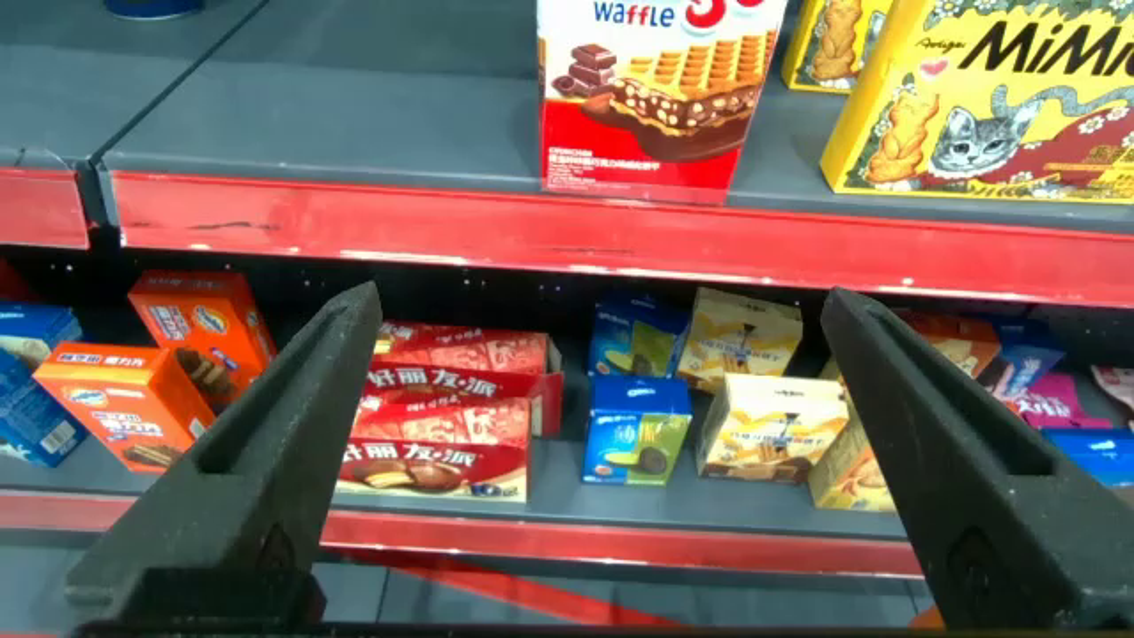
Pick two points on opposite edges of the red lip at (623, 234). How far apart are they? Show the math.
Actual size ≈ 3.7 cm
Endpoints: (621, 275), (625, 204)
Apparent size = √((625 − 621)² + (275 − 204)²) = 71 px
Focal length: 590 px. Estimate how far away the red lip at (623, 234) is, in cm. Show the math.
Depth = focal length × actual size / apparent size = 590 × 3.7 / 71 = 30.7 cm
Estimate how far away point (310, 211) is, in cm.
30.1
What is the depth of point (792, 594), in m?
0.90
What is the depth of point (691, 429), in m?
0.67
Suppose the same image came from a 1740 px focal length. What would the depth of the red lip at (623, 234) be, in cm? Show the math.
Depth = focal length × actual size / apparent size = 1740 × 3.7 / 71 = 90.7 cm
